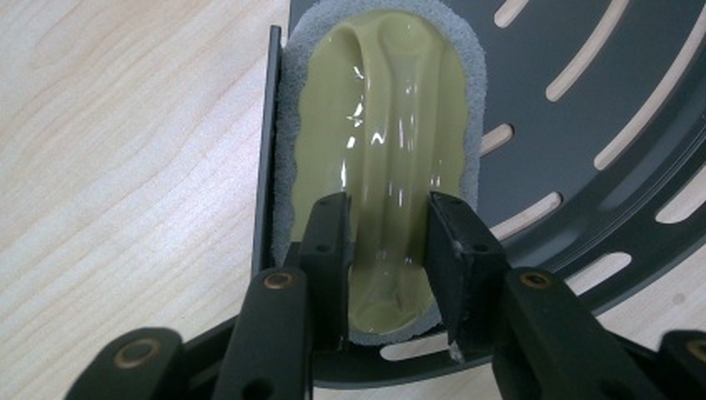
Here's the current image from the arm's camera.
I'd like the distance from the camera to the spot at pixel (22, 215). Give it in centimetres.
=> 15.4
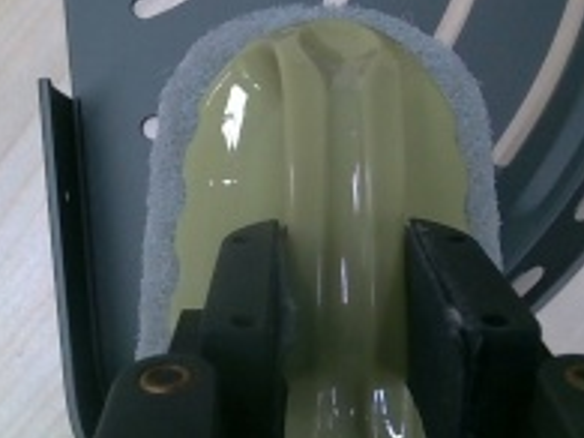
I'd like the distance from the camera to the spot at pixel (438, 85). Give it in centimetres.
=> 11.9
